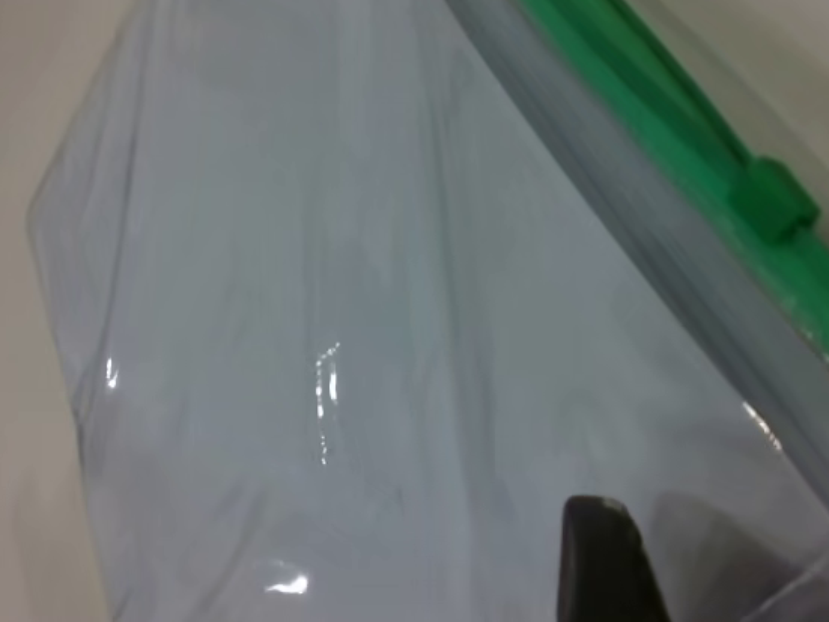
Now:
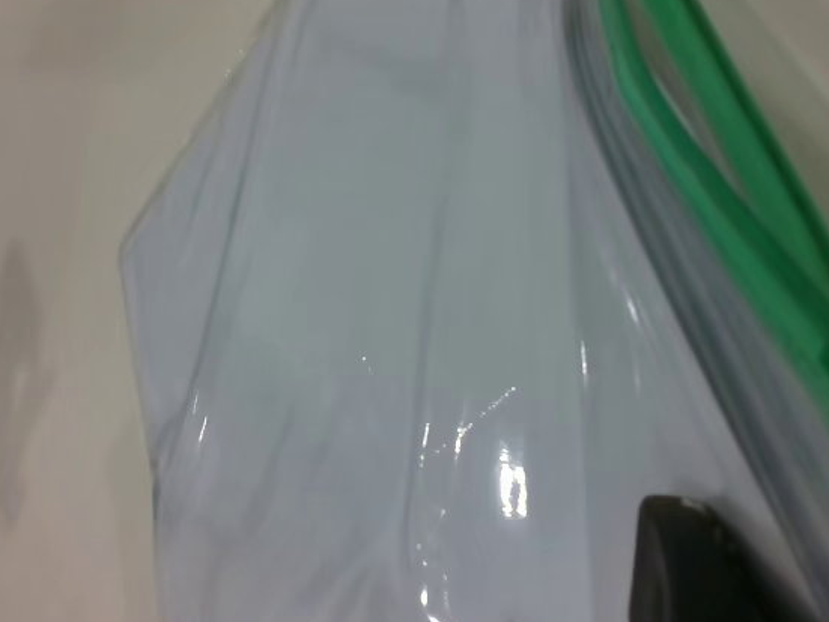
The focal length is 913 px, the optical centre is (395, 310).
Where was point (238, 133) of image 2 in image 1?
[127, 88]
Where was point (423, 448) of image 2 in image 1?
[310, 354]
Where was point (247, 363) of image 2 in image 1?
[153, 303]
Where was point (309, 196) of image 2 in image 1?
[195, 140]
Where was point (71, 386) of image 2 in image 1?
out of view
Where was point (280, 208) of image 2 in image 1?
[170, 155]
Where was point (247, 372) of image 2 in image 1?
[153, 312]
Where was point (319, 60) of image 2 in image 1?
[194, 11]
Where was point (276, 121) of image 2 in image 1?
[160, 72]
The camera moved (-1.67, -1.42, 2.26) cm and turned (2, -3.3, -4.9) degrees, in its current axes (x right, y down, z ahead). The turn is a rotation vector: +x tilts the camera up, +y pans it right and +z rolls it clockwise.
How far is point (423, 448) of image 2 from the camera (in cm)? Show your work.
Same point in image 1: (310, 354)
Lens distortion: small
Without the rotation = (310, 354) rotated by (-2, 3.3, 4.9) degrees = (358, 381)
Parallax in y = 381 − 448 = -67 px
Pixels from centre = 381 − 310 = 71 px
Depth = (focal length × move down − pixels from centre × move ahead) ÷ parallax = (913 × (-1.42) − 71 × 2.26) ÷ (-67) = (-1296.46 − 160.46) ÷ (-67) = -1456.92 ÷ (-67) = 21.7 cm
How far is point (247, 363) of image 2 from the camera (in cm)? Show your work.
Same point in image 1: (153, 303)
Lens distortion: small
Without the rotation = (153, 303) rotated by (-2, 3.3, 4.9) degrees = (209, 317)
Parallax in y = 317 − 363 = -46 px
Pixels from centre = 317 − 310 = 7 px
Depth = (focal length × move down − pixels from centre × move ahead) ÷ parallax = (913 × (-1.42) − 7 × 2.26) ÷ (-46) = (-1296.46 − 15.82) ÷ (-46) = -1312.28 ÷ (-46) = 28.5 cm
